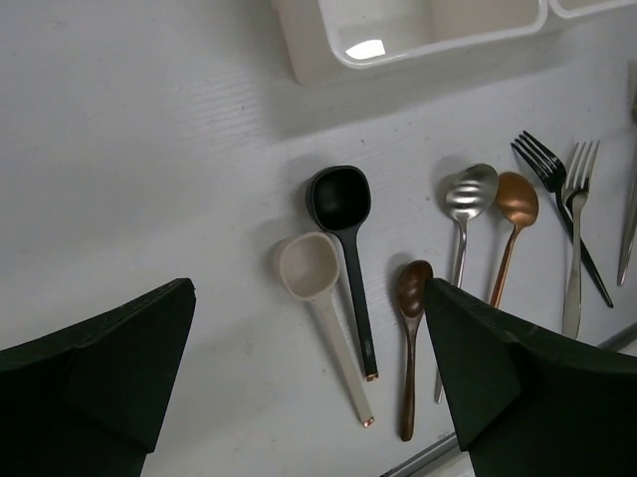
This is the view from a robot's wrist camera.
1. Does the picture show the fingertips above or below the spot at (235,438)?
Above
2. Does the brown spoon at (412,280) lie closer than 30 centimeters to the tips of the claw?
Yes
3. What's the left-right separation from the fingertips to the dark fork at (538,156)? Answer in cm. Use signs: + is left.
-20.2
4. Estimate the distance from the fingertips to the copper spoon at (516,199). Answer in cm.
26.1
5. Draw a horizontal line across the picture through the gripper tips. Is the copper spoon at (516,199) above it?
Yes
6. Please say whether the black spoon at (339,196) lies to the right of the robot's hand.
Yes
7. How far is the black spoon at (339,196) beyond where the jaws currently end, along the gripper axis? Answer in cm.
12.0
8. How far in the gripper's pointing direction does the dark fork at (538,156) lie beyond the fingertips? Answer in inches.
7.8
